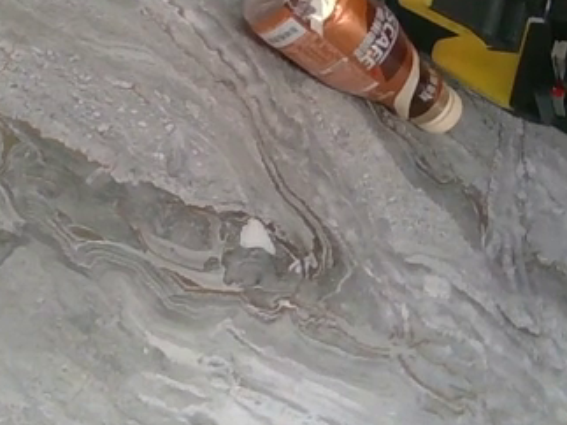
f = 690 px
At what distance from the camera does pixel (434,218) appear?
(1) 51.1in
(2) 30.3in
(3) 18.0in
(3)
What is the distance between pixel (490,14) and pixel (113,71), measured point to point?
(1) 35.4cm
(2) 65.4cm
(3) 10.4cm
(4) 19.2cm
(4)
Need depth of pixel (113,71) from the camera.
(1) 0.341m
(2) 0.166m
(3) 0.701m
(1)
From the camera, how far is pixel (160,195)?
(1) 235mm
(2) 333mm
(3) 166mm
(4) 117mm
(2)
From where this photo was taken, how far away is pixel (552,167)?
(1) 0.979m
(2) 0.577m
(2)
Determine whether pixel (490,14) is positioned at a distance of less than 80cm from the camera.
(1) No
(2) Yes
(2)
